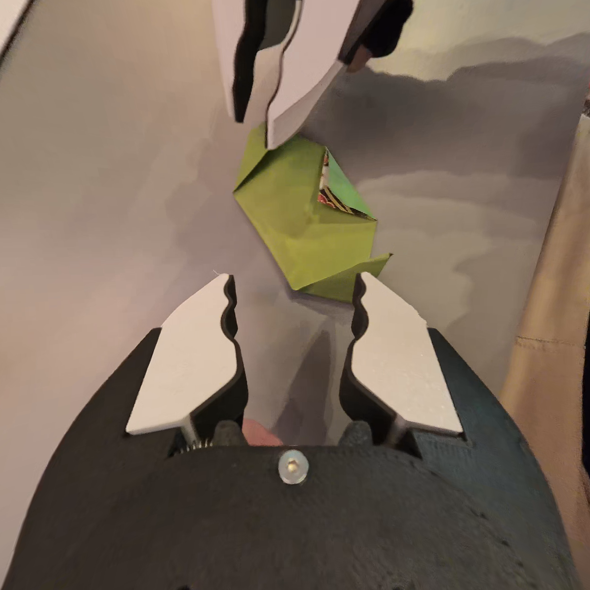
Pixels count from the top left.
<question>Tell me if point (173, 79) is beyond 90 mm from the camera. Reply YES or NO.</question>
<answer>YES</answer>
<question>Tell me if point (178, 53) is beyond 400 mm from the camera. Reply YES or NO.</question>
<answer>NO</answer>
<question>Tell me if point (92, 94) is beyond 390 mm from the camera. Reply YES or NO.</question>
<answer>NO</answer>
<question>Tell me if point (180, 275) is beyond 400 mm from the camera. Reply YES or NO.</question>
<answer>NO</answer>
<question>Tell me if point (473, 241) is beyond 80 mm from the camera. Reply YES or NO.</question>
<answer>YES</answer>
<question>Tell me if point (341, 77) is beyond 100 mm from the camera. Reply YES or NO.</question>
<answer>YES</answer>
